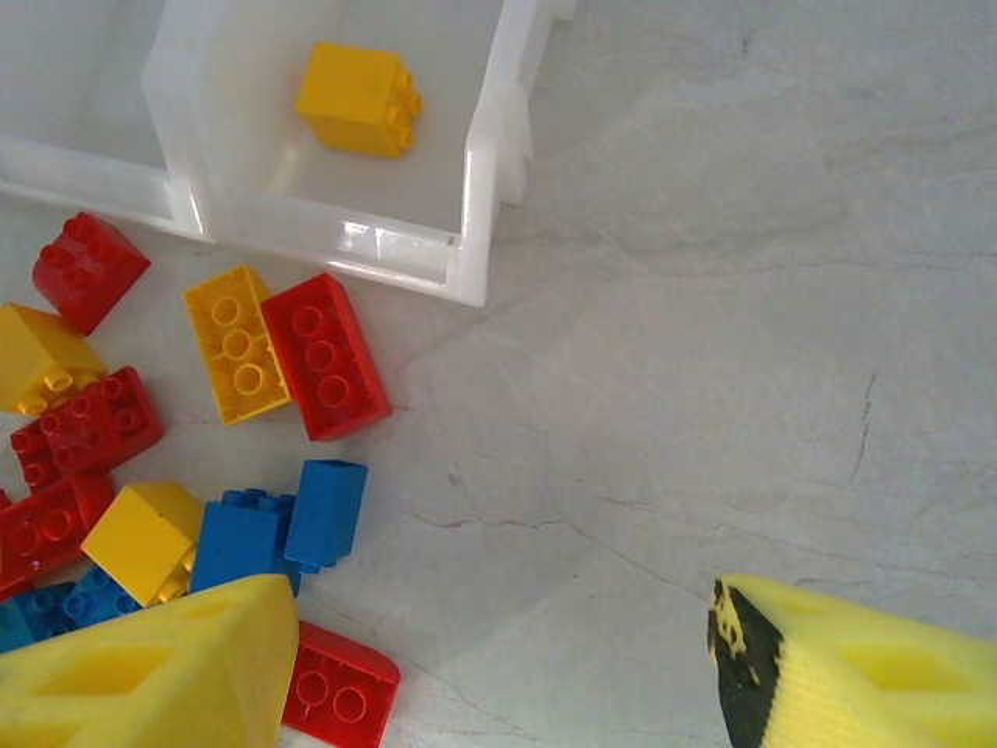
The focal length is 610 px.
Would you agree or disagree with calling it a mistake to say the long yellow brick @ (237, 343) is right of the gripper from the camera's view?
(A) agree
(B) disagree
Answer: A
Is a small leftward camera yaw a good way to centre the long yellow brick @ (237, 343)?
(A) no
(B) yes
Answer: B
